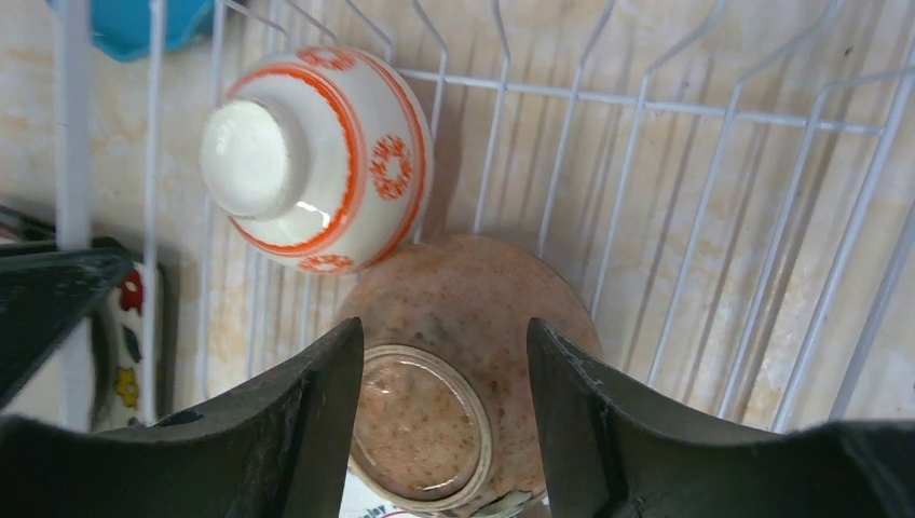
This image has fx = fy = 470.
Relative to the camera, the brown bowl at (x=476, y=292) sits at a depth of 17 cm.
Taking depth into account, the brown bowl at (x=476, y=292) and the orange-white bowl at (x=324, y=161) are 8 cm apart.
The width of the orange-white bowl at (x=324, y=161) is 10 cm.
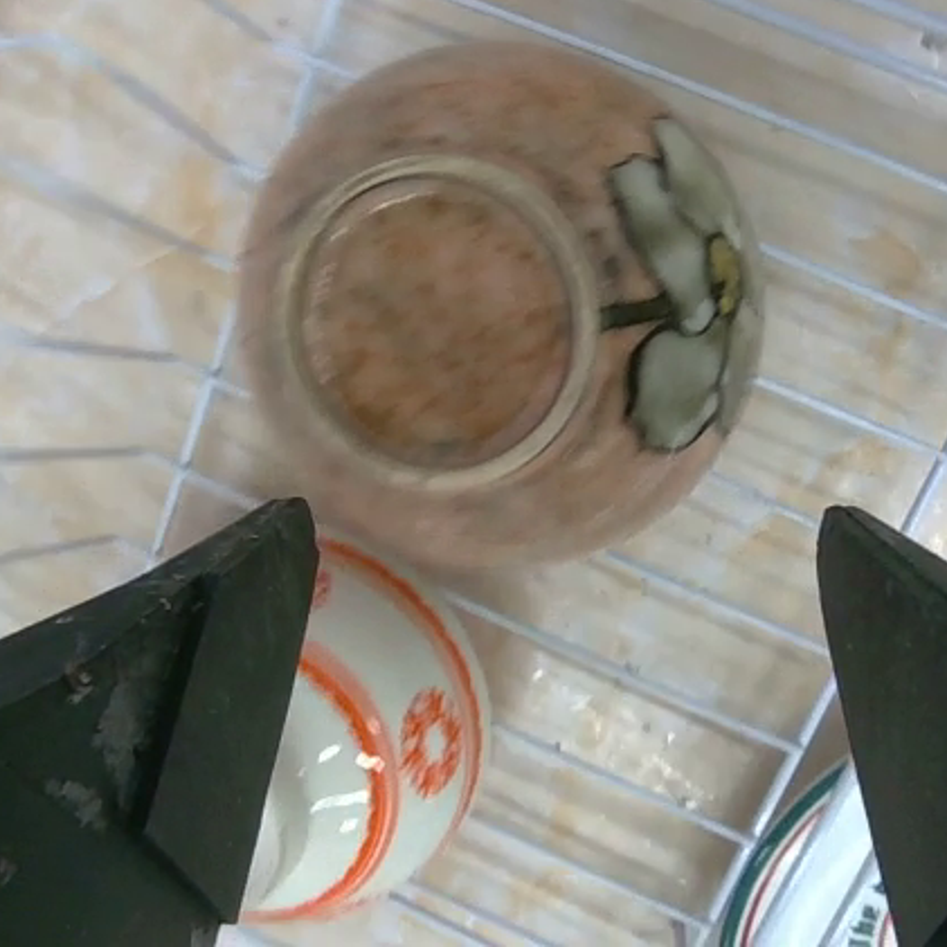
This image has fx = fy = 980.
Relative to the camera, the orange-white bowl at (x=365, y=756) sits at a depth of 23 cm.
Taking depth into account, the brown bowl at (x=500, y=329) and the orange-white bowl at (x=365, y=756) are 11 cm apart.
The width of the brown bowl at (x=500, y=329) is 11 cm.
